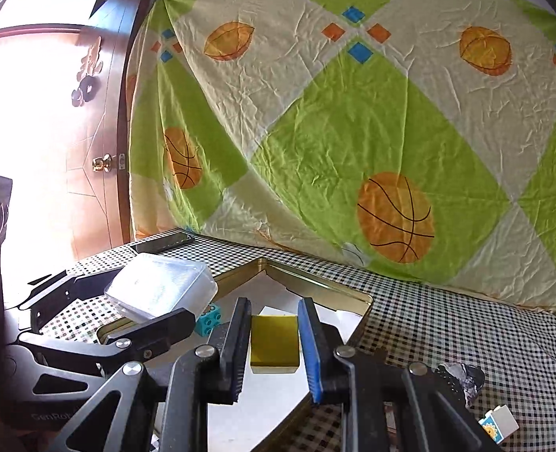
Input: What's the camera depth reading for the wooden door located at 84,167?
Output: The camera is 30.5 inches from the wooden door located at 84,167.
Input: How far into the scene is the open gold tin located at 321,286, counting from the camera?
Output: Roughly 13.5 inches from the viewpoint.
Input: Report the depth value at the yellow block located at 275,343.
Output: Looks like 3.8 inches.
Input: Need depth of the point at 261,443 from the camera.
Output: It's roughly 4.3 inches from the lens.
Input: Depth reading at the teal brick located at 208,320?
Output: About 10.3 inches.
